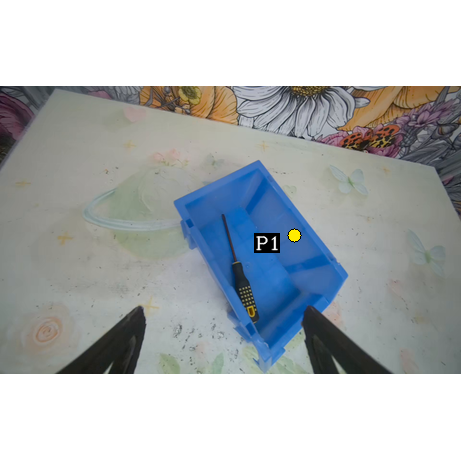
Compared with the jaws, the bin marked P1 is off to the right.
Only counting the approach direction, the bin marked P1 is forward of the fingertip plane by 163 mm.
